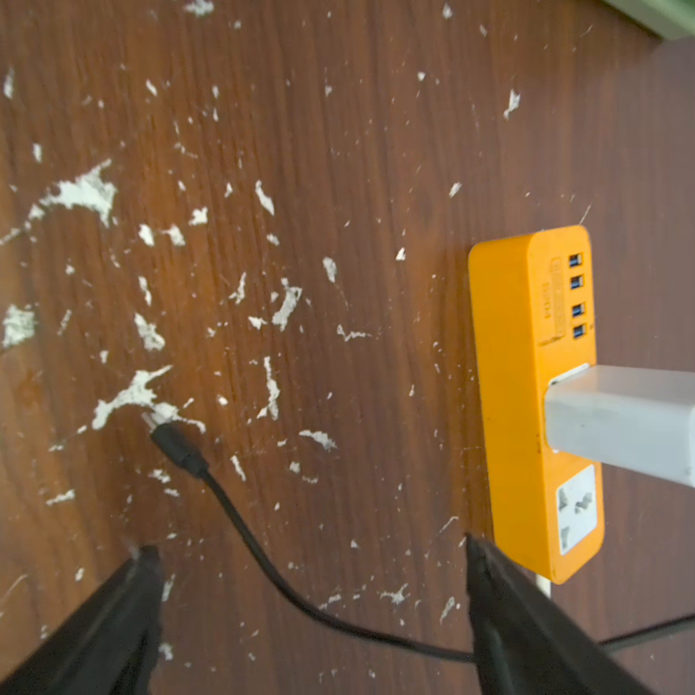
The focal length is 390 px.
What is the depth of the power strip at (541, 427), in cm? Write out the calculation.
True span ~ 15.3 cm
Edges: (528, 235), (553, 581)
Span in the image = sqrt((553 - 528)**2 + (581 - 235)**2) = 347 px
Depth = focal length * true span / span in the image = 390 * 15.3 / 347 = 17.2 cm
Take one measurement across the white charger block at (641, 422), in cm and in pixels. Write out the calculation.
True span ~ 4.4 cm
Edges: (638, 471), (646, 369)
Span in the image = sqrt((646 - 638)**2 + (471 - 369)**2) = 102 px
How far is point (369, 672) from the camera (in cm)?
17.2
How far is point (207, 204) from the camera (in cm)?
13.4
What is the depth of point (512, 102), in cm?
20.8
